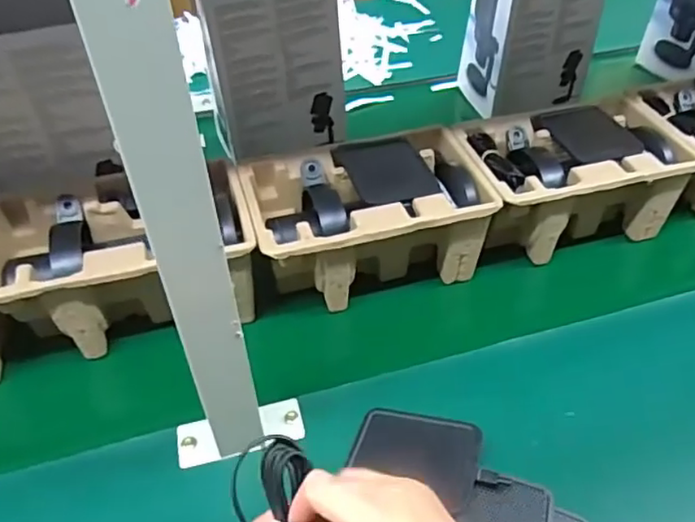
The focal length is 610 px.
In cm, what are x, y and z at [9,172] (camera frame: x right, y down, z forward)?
(-32.1, -8.4, 59.9)

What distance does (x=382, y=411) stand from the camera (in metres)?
0.511

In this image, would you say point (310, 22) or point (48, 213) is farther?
point (310, 22)

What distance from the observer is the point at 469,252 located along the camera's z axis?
60.8 cm

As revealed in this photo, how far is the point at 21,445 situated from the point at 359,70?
68.9 centimetres

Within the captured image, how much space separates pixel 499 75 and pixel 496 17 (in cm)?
7.2

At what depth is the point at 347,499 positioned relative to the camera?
1.061 feet

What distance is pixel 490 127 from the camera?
2.165 ft

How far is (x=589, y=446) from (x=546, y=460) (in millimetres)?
41

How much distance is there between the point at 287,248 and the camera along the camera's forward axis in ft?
1.723

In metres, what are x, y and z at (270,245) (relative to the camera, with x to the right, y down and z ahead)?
(-0.065, -0.013, 0.524)

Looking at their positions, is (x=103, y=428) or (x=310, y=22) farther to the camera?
(x=310, y=22)

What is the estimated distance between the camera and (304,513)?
34.1 cm

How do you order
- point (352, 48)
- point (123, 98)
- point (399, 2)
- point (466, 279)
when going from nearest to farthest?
1. point (123, 98)
2. point (466, 279)
3. point (352, 48)
4. point (399, 2)

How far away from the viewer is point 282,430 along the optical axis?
504 millimetres

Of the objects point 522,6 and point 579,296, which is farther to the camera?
point 522,6

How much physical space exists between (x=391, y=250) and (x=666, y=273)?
35.3cm

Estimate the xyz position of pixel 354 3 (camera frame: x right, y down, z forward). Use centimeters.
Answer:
(1.4, -47.5, 113.7)

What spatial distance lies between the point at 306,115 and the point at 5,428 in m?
0.448

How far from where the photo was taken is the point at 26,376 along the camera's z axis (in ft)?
1.847

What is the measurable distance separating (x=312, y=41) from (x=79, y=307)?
0.382 meters

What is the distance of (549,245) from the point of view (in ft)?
2.074

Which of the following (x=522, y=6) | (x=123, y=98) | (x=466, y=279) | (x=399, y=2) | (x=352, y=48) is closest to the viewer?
(x=123, y=98)
